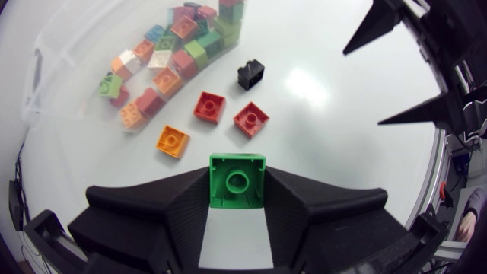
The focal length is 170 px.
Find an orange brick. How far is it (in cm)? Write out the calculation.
Position in the image: (173, 141)
Opposite edges: (167, 154), (178, 130)
Span in pixels = sqrt((178 - 167)^2 + (154 - 130)^2) = 26 px
Real span: about 3.3 cm
Depth = focal length * real span / span in pixels = 170 * 3.3 / 26 = 21.6 cm
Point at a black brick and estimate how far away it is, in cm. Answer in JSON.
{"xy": [250, 73], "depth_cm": 21.0}
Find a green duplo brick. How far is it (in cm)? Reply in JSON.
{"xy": [237, 181], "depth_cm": 9.2}
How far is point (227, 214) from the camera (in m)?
0.20
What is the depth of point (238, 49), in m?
0.26
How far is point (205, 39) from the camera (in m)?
0.19
